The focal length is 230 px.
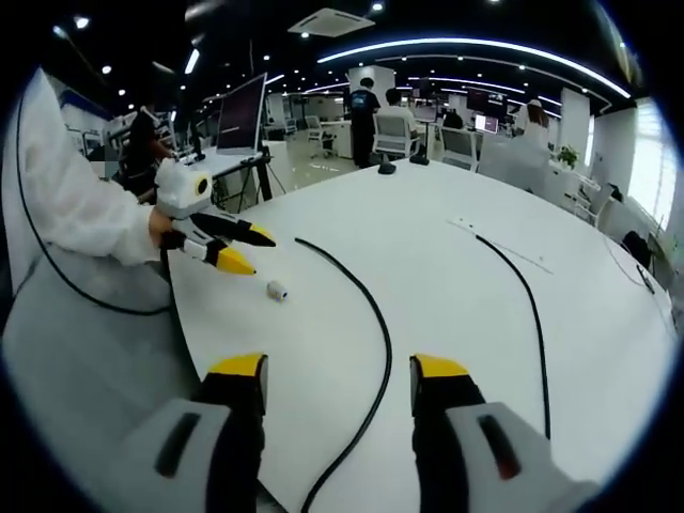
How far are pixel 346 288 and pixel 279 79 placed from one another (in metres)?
6.229

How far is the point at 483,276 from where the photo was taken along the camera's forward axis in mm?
342

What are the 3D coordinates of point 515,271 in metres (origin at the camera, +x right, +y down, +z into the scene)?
(0.335, 0.026, 0.340)

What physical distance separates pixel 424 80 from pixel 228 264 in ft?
12.657

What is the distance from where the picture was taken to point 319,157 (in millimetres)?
4310

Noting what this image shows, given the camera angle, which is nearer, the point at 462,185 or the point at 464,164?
the point at 462,185

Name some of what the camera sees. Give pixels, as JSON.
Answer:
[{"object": "ceiling light strips", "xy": [470, 42]}]

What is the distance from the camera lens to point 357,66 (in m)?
4.338

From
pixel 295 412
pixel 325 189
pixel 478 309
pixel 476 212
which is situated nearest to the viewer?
pixel 295 412

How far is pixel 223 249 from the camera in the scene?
259 millimetres

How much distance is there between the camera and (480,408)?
5.3 cm

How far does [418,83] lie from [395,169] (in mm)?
3093

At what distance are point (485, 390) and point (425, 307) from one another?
14.9 cm

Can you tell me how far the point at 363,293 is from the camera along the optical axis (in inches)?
13.16

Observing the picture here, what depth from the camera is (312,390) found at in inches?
8.52

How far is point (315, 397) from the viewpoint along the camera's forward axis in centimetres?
21.1

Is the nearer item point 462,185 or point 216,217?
point 216,217

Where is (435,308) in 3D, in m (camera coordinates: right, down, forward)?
(0.134, 0.072, 0.299)
